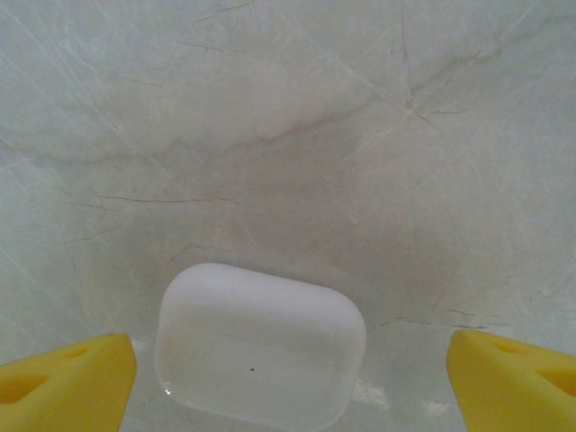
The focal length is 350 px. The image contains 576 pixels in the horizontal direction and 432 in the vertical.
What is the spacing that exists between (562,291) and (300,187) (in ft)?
0.28

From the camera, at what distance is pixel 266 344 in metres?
0.10

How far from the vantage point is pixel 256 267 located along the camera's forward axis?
111mm

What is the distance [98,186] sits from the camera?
11.0cm

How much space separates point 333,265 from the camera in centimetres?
11.0

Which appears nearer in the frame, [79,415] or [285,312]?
[79,415]

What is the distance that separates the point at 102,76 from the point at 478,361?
125 mm

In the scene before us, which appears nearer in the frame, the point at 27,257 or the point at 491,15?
the point at 491,15

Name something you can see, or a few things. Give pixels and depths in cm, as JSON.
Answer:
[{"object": "closed white pebble-shaped charging case", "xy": [261, 355], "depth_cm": 10.0}]

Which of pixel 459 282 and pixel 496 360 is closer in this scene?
pixel 496 360

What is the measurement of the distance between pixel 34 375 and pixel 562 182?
14.1cm

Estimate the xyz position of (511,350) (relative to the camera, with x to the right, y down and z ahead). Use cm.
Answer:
(5.0, 2.9, 7.7)

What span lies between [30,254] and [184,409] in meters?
0.07

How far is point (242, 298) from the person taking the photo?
0.10 metres

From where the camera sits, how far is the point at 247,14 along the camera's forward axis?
0.10 meters

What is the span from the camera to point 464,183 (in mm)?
103

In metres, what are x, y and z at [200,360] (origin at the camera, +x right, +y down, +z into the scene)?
(-0.024, 0.042, 0.103)

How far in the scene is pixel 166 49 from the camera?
0.10m
